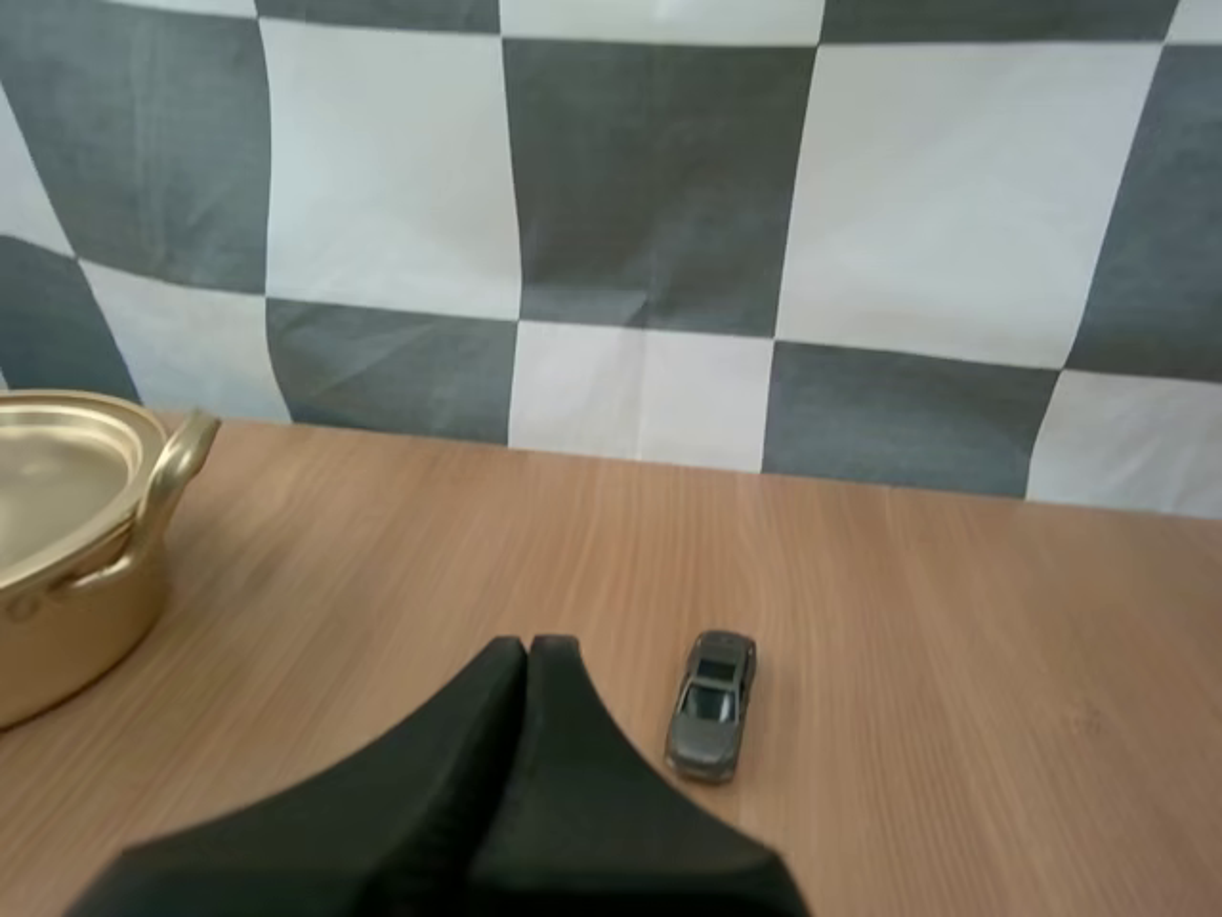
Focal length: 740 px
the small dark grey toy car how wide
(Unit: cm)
2.5
